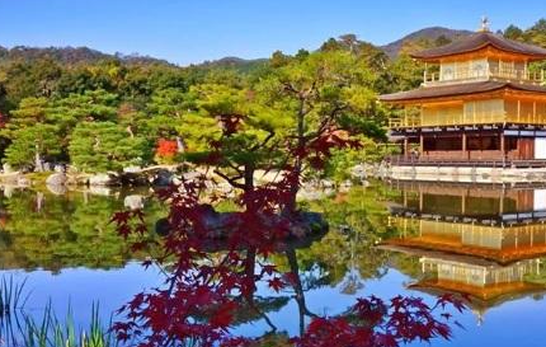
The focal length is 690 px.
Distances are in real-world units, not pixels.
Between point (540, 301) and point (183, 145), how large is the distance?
96.0ft

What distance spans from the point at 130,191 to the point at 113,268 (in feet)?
57.9

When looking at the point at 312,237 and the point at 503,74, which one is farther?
the point at 503,74

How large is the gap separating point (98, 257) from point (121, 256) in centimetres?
43

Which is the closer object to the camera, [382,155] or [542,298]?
[542,298]

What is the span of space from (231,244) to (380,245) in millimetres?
11284

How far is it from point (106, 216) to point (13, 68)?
134ft

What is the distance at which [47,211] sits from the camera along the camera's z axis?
22.1 metres

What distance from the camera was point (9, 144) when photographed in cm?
4329

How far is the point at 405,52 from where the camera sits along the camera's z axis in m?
50.6

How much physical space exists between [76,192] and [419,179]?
1620cm

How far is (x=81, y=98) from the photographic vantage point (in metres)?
35.7

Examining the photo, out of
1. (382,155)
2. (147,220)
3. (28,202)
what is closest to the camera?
(147,220)

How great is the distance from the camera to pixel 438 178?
33559 millimetres

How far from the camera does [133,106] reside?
163 ft

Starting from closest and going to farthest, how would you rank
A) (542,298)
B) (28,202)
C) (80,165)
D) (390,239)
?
(542,298) → (390,239) → (28,202) → (80,165)

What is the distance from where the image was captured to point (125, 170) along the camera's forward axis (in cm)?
3480

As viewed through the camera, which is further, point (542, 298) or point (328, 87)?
point (328, 87)

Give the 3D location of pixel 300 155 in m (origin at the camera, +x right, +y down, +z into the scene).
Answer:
(0.18, -0.12, 4.62)

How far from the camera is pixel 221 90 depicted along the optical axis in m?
18.2

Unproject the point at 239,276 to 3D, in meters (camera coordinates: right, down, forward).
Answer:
(-0.19, 0.60, 4.03)

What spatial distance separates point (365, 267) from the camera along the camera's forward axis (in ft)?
40.2

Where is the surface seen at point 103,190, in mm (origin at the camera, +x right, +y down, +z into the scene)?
(-7420, 748, 31125)
